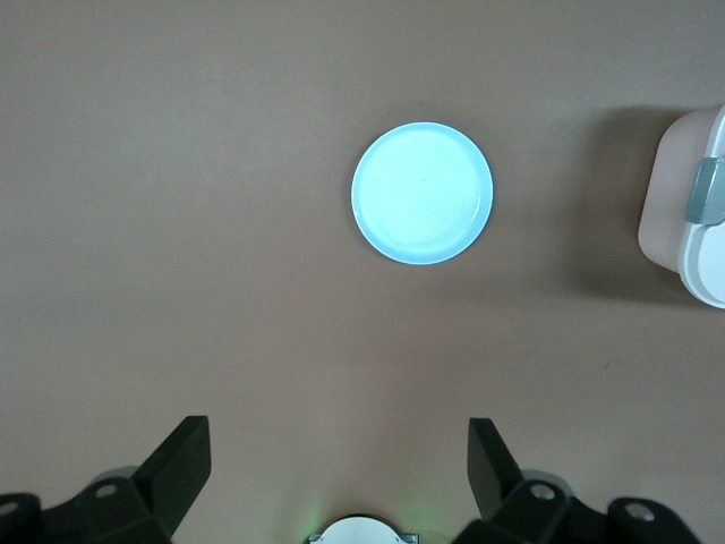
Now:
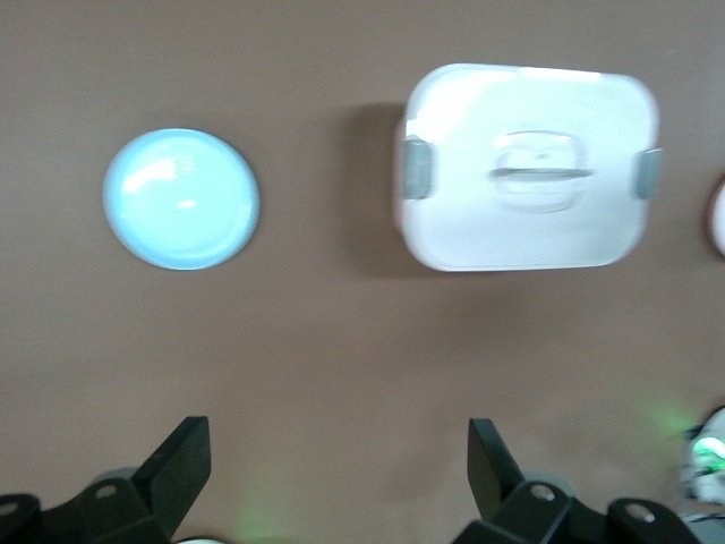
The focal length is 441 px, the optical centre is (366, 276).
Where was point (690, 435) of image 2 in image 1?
out of view
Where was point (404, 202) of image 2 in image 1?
[691, 226]
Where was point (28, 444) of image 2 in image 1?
[244, 400]
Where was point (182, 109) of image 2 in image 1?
[433, 101]
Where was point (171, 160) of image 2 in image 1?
[414, 152]
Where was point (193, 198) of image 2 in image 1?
[427, 193]
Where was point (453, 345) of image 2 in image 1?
[670, 380]
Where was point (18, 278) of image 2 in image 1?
[260, 251]
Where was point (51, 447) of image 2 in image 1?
[261, 406]
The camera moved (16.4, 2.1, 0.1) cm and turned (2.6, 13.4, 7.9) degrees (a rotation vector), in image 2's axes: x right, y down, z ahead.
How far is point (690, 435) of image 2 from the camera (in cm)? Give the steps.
Match in image 1: out of view, so can't triangulate
Estimated depth: about 87.9 cm
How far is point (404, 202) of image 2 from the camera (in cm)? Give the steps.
Match in image 1: (691, 226)
Lens distortion: small
Without the rotation = (691, 226) rotated by (-2.6, -13.4, -7.9) degrees = (545, 219)
Disparity in x = 545 - 404 = 141 px
Pixels from centre = 545 - 366 = 179 px
Depth = (focal length * move right - pixels from centre * move ahead) / disparity = (441 * 16.4 - 179 * 0.1) / 141 = (7232.4 - 17.9) / 141 = 7214.5 / 141 = 51.2 cm
